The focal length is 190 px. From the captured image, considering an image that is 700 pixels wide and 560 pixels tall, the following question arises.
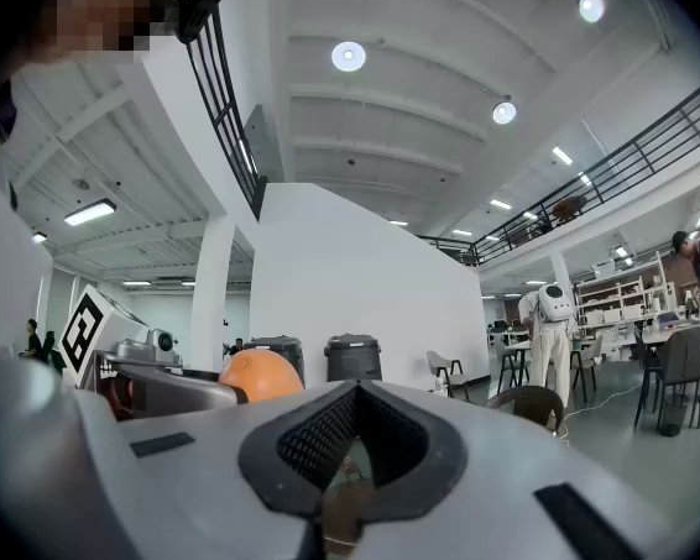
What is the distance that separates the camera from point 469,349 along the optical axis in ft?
8.916

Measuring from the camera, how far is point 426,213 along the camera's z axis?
7.289 metres

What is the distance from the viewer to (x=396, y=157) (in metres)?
4.756

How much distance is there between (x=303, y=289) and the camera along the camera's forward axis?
2.501 m

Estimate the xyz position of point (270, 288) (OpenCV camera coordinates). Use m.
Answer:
(-1.081, 0.113, 2.440)

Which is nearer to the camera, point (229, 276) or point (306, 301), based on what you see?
point (306, 301)

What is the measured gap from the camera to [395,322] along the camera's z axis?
260.3 cm

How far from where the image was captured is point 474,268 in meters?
4.957

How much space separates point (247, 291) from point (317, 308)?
9.030 ft

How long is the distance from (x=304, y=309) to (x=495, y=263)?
493.0cm

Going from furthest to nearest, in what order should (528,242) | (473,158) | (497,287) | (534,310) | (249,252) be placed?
(497,287) → (473,158) → (528,242) → (249,252) → (534,310)

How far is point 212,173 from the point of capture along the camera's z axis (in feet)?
4.344

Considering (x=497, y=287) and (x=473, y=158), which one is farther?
(x=497, y=287)

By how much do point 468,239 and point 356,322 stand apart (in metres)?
8.401

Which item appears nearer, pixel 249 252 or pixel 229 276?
pixel 249 252

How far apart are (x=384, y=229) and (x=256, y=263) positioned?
200.1 cm

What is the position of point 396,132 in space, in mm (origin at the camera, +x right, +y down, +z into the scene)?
(1165, -3887, 4125)

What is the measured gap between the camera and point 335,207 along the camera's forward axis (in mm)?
2895

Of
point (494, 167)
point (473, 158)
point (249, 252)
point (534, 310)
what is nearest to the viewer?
point (534, 310)

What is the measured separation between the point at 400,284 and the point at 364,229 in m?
1.031

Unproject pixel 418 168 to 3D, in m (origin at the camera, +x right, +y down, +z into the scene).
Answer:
(2.115, -3.529, 5.190)

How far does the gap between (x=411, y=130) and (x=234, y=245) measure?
496.8 cm

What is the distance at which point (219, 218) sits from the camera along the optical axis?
65.55 inches
